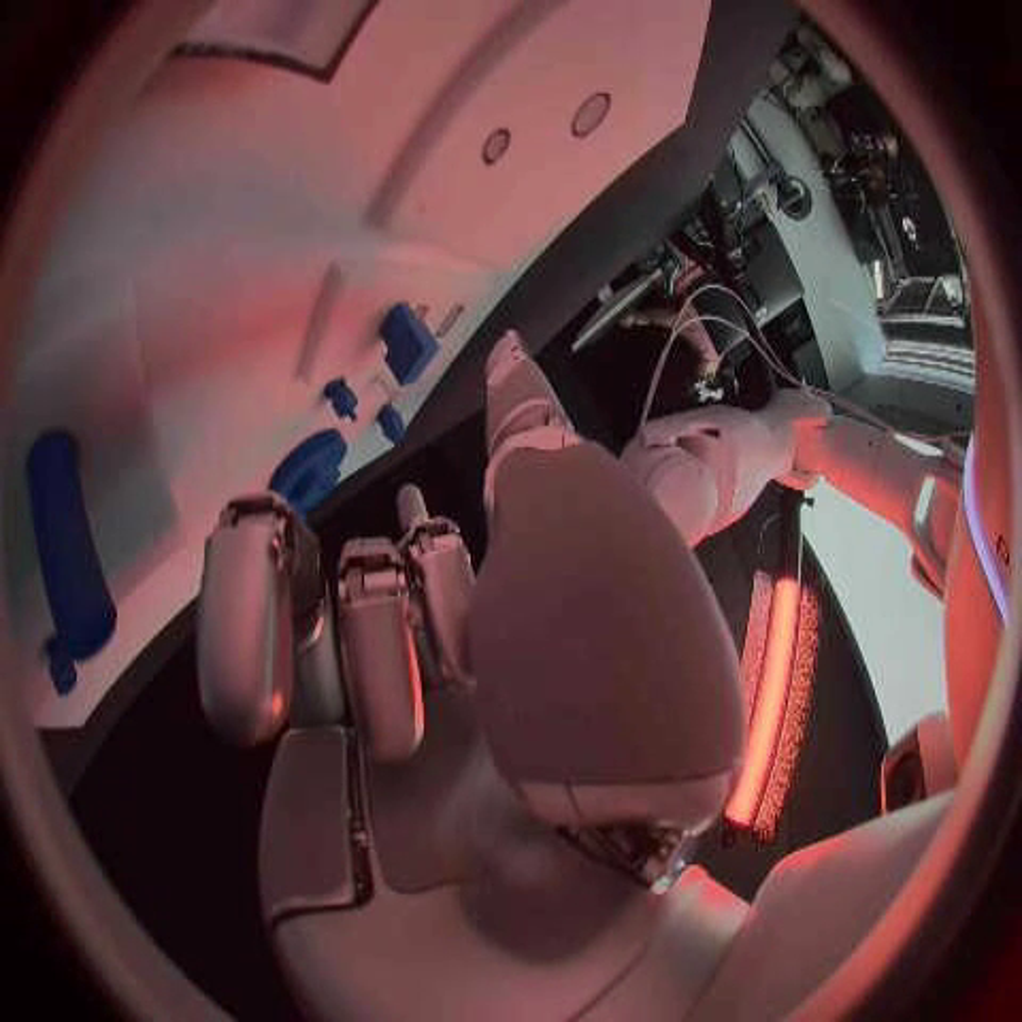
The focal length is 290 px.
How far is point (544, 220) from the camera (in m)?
0.141
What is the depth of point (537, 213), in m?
0.129
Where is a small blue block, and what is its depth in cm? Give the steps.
Pixel: (409, 341)
Opposite edges: (385, 360), (425, 325)
Span in the image = sqrt((425 - 385)**2 + (360 - 325)**2) = 53 px
Real span ~ 2.3 cm
Depth = focal length * real span / span in the image = 290 * 2.3 / 53 = 12.6 cm
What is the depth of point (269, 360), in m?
0.084
